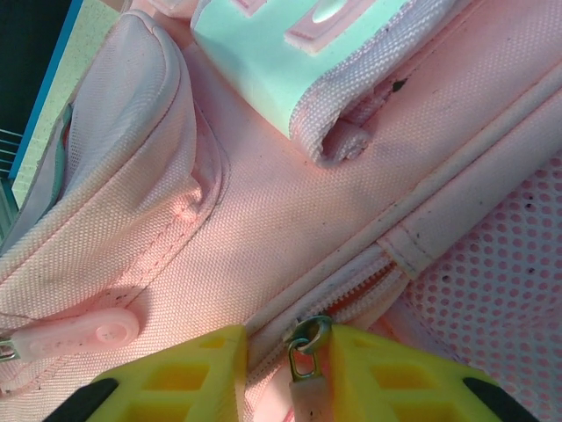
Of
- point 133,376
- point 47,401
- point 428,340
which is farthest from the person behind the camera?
point 47,401

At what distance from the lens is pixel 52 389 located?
0.367 feet

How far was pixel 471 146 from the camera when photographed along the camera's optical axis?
78 mm

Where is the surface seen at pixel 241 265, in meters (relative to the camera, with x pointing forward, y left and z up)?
(0.094, 0.011, -0.014)

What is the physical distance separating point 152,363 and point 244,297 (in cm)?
2.9

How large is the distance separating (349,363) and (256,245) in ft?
0.126

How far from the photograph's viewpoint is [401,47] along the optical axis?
76 mm

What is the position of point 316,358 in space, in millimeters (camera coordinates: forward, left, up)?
(82, -8, -34)

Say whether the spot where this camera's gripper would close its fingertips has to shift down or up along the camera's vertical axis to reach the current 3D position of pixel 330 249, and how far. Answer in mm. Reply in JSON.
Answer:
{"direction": "up", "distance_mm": 26}

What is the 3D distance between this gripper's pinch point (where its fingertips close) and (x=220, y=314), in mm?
20

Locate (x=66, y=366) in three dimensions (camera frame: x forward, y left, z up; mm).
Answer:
(110, 70, -49)

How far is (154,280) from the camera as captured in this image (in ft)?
0.337

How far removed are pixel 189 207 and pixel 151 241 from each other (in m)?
0.015

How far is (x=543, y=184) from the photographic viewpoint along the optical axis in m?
0.078

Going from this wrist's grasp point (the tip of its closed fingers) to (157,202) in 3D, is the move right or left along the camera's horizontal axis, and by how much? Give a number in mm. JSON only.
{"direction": "left", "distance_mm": 36}

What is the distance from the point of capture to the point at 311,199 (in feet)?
0.294

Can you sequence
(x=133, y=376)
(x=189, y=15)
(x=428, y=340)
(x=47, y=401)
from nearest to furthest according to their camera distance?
(x=133, y=376) < (x=428, y=340) < (x=47, y=401) < (x=189, y=15)

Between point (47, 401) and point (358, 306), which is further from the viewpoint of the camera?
point (47, 401)

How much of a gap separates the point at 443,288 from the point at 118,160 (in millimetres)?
87

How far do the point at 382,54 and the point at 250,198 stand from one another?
4.9 cm

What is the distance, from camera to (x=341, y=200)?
0.284 ft

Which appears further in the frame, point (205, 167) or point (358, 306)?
point (205, 167)

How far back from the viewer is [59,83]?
0.504 metres

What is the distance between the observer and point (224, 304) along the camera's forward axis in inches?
3.71

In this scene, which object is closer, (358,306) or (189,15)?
(358,306)

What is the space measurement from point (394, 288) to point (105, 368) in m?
0.091

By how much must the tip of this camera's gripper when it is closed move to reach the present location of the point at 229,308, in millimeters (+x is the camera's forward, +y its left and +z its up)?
(1, 16, 9)
